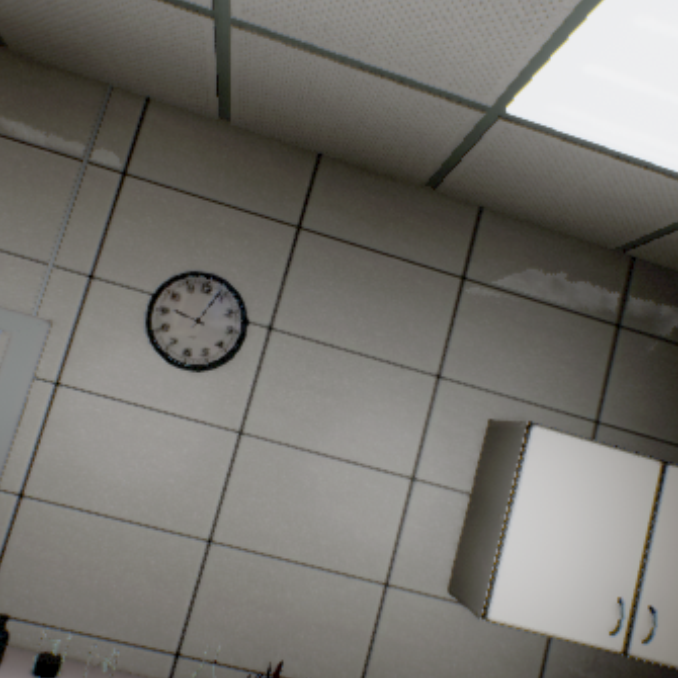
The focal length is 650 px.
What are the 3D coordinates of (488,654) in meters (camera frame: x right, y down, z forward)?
(0.68, 1.45, 2.93)

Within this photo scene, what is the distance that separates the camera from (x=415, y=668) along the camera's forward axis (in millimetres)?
2864

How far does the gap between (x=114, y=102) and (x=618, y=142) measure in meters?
2.12

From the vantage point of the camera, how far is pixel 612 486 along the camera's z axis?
2.64 metres

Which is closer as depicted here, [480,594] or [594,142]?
[594,142]

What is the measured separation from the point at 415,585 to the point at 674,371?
1656mm

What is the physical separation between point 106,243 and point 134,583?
148 cm

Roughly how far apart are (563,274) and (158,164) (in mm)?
1983

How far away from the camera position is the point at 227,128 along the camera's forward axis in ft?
9.86

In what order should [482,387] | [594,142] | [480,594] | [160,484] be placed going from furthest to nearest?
[482,387] > [160,484] > [480,594] > [594,142]

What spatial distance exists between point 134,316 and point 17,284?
1.68 feet

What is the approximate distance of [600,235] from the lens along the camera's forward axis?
3.13 m

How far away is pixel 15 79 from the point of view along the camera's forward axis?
2874mm

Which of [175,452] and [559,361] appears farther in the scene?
[559,361]

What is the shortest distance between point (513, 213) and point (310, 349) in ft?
3.86

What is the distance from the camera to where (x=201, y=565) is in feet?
9.08

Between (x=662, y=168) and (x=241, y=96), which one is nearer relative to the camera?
(x=662, y=168)

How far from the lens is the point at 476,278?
312 cm

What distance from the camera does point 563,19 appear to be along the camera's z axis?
182cm

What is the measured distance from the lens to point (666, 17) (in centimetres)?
172

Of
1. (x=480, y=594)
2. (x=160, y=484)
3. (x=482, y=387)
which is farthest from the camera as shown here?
(x=482, y=387)

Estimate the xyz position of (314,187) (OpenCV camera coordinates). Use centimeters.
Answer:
(-12, -70, 304)

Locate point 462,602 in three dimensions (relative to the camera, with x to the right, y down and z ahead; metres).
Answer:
(0.52, 1.12, 2.72)
